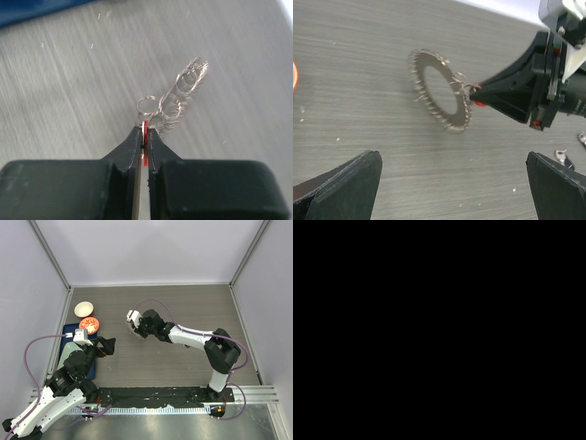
Question: What distance separates the spot at 423,1 from the camera (centimetres)? Roughly is fine. Return JSON.
Answer: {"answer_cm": 63}

Question: For this image, determine the depth of the spot at 311,172. Measure in centimetres. Roughly is fine. Return JSON.
Answer: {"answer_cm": 34}

Question: Report the depth value at the counter near 413,184. Measure in centimetres. Roughly is fine. Return JSON.
Answer: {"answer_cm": 38}

Question: Now find how far the spot at 462,14 is from the counter near 413,184. Measure in centimetres. Roughly is fine. Return JSON.
Answer: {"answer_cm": 47}

Question: Camera distance of the spot at 461,105 (centimetres)? Roughly is fine. Return JSON.
Answer: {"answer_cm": 35}

Question: The spot at 428,73 — depth (centimetres)? Roughly is fine. Return JSON.
Answer: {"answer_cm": 51}

Question: Work out how far the spot at 462,14 is from the camera's viewpoint. Measure in centimetres. Roughly is fine. Return JSON.
Answer: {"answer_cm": 67}

